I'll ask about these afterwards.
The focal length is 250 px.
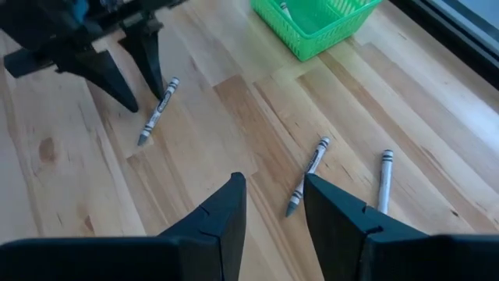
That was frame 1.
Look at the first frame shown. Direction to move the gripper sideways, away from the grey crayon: right.
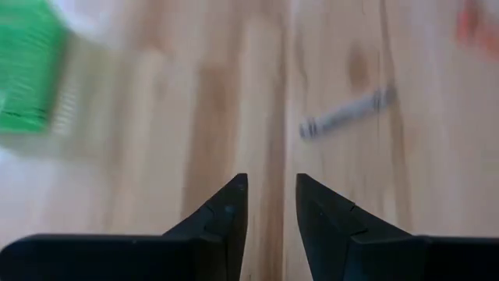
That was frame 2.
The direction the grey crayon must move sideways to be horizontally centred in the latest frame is left.
